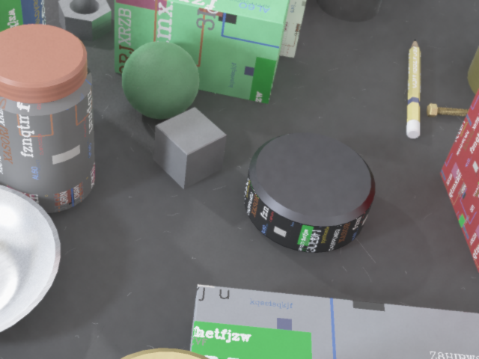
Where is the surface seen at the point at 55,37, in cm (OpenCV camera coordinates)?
(-10.8, -8.3, 43.1)

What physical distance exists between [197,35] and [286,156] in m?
0.123

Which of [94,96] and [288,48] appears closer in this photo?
[94,96]

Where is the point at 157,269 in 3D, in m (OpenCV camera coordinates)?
(-0.051, 0.056, 0.461)

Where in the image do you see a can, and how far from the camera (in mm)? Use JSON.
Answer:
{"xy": [308, 192], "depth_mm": 473}

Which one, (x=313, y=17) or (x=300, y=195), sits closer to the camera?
(x=300, y=195)

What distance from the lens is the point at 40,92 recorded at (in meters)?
0.404

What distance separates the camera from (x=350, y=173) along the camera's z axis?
0.490 meters

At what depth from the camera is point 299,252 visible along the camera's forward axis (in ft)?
1.587

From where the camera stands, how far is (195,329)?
0.390m

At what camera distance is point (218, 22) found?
0.536 meters

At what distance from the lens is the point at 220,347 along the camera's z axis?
38.5 centimetres

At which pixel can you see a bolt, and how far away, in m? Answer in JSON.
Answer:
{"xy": [444, 111], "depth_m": 0.593}

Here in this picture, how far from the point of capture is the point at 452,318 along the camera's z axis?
0.415 m

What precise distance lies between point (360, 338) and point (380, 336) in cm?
1.2

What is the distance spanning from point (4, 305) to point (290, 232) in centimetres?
17.8

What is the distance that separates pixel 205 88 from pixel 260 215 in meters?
0.146

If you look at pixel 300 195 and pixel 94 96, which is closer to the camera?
pixel 300 195

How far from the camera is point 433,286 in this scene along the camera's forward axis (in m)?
0.478
